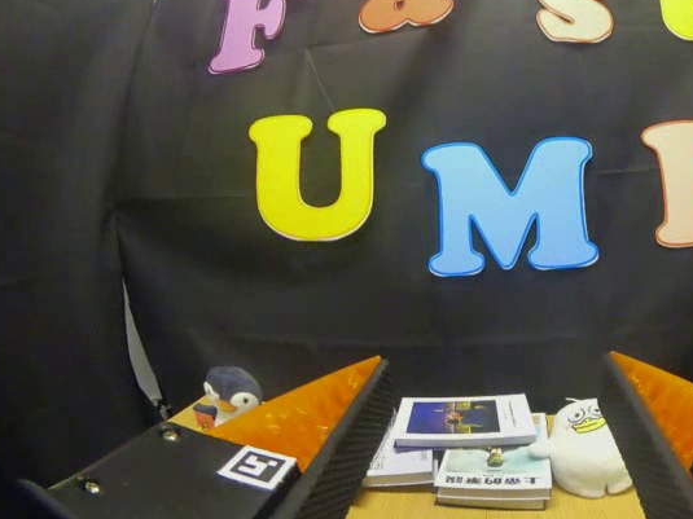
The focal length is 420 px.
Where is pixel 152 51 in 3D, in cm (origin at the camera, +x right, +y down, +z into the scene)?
(-77.5, -76.4, 124.5)

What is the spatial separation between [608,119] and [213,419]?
43.40 inches

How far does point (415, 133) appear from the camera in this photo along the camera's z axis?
35.90 inches

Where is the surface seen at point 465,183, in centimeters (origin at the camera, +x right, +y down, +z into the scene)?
(25.4, -18.8, 87.5)

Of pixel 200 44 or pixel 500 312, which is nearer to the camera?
pixel 500 312

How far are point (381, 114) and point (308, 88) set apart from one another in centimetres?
22.4

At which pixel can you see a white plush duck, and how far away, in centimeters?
(587, 449), 48.4 centimeters

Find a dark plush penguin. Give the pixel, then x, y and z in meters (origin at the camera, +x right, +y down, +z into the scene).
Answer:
(228, 395), at (-0.227, 0.275, 0.709)

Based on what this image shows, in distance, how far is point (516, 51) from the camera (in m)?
0.806

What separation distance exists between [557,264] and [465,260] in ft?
0.654

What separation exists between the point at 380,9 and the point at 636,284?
3.315 ft

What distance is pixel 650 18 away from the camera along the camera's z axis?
66.5cm

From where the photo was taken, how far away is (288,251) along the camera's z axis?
1052mm

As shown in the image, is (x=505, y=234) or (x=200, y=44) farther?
(x=200, y=44)

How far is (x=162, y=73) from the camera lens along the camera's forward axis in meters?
1.217

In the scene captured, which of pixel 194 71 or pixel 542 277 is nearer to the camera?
pixel 542 277

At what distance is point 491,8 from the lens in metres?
0.816

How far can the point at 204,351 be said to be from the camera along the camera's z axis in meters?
1.198

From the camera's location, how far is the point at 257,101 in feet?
3.501
